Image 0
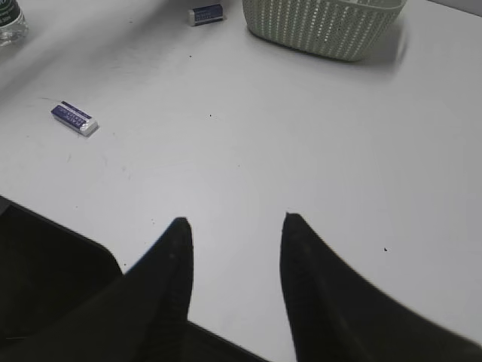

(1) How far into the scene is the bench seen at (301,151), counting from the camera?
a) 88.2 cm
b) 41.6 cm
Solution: b
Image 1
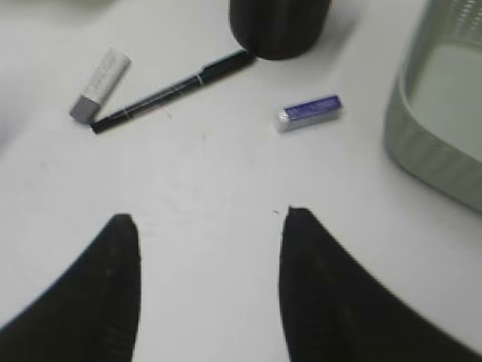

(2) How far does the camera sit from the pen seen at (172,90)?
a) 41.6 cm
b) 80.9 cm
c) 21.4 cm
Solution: a
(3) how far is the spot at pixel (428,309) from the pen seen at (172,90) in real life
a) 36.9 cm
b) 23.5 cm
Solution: b
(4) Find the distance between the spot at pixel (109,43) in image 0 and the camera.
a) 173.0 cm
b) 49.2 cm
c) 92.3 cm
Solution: b
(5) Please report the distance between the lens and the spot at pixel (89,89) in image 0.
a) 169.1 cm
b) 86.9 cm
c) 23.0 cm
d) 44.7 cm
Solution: d
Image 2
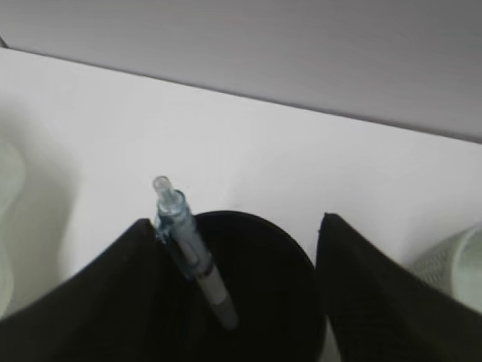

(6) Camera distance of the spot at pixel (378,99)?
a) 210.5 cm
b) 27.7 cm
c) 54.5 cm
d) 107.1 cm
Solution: b
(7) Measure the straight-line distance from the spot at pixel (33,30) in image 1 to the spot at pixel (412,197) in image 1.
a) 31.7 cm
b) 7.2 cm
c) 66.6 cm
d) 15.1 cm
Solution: a
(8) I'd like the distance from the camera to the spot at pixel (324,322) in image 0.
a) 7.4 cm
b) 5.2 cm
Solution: a
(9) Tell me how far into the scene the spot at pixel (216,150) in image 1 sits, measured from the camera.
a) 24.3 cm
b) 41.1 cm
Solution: b
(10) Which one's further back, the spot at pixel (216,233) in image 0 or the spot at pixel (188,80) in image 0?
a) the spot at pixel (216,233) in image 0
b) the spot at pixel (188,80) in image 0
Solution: b
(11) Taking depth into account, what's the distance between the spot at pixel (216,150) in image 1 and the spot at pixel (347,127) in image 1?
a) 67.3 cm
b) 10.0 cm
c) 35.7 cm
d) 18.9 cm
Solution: b
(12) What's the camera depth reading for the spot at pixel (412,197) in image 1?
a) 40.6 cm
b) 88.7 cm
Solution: a
